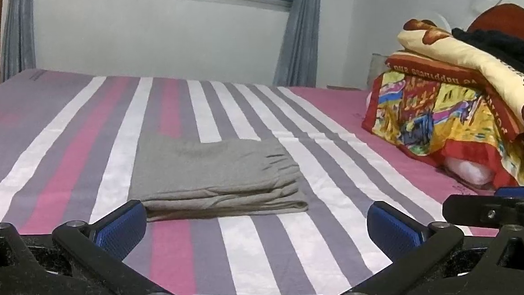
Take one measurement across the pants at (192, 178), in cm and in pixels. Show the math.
True span ≈ 33.8 cm
Endpoints: (132, 175), (299, 184)
Apparent span = √((299 − 132)² + (184 − 175)²) = 167 px
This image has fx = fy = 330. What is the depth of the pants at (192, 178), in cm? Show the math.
Depth = focal length × true span ÷ apparent span = 330 × 33.8 ÷ 167 = 66.8 cm
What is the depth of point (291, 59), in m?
2.243
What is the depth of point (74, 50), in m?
1.808
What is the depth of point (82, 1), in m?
1.741
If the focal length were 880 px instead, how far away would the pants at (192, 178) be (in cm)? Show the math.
Depth = focal length × true span ÷ apparent span = 880 × 33.8 ÷ 167 = 178.1 cm
